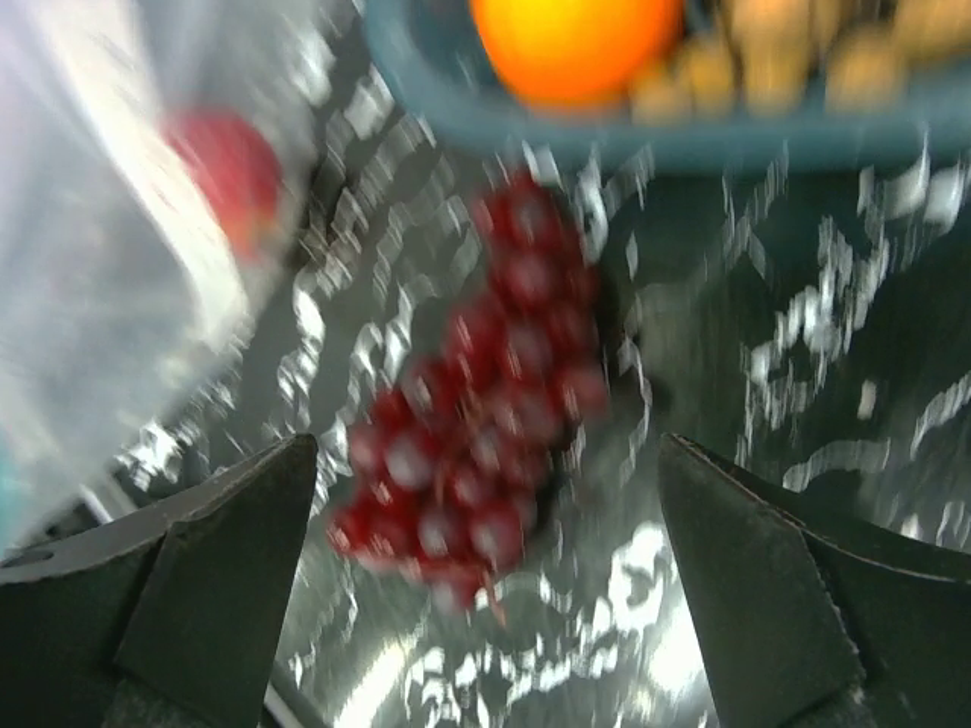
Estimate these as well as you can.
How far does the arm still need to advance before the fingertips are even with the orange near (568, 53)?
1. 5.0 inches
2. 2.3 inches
1
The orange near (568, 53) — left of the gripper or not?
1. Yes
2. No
2
